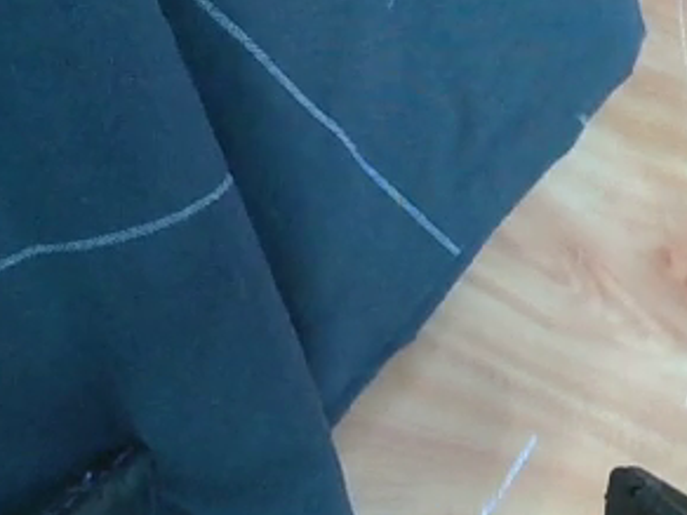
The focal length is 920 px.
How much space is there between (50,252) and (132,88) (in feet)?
0.08

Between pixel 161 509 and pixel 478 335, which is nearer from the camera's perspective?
pixel 161 509

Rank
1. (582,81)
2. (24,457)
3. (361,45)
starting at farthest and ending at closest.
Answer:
(582,81) → (361,45) → (24,457)

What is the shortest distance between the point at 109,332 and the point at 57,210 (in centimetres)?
1.9

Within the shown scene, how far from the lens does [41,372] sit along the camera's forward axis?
0.427 ft

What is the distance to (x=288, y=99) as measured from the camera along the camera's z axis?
0.15m

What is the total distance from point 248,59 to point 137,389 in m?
0.05

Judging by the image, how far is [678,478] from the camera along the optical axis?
0.22 metres

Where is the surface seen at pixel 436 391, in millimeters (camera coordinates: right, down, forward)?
(18, 27, 181)

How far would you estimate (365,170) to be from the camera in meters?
0.15

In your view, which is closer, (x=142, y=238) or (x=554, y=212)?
(x=142, y=238)

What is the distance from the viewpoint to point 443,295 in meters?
0.17

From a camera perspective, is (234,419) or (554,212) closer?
(234,419)

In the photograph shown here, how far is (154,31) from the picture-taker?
0.424 ft

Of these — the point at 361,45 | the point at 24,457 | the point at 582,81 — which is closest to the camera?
the point at 24,457

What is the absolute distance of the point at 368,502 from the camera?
7.00 inches

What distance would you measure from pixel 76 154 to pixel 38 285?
0.02 metres

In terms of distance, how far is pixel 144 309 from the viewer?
0.439ft

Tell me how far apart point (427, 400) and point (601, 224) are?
52mm

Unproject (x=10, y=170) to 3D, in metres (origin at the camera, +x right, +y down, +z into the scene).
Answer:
(-0.044, -0.011, 0.125)

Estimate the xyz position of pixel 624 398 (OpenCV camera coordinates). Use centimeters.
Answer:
(6.4, 3.2, 20.4)

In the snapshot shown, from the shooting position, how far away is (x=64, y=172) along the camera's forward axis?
4.99 inches
